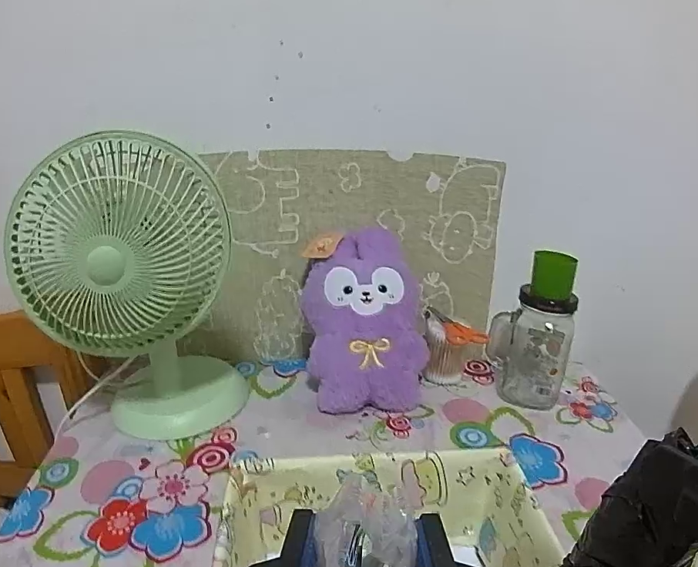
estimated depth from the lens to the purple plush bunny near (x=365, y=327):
528 millimeters.
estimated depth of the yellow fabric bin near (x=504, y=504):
287 millimeters.
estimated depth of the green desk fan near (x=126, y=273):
377 millimeters.
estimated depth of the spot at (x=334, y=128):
581 millimeters.
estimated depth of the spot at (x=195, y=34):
526 millimeters.
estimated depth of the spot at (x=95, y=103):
538 millimeters.
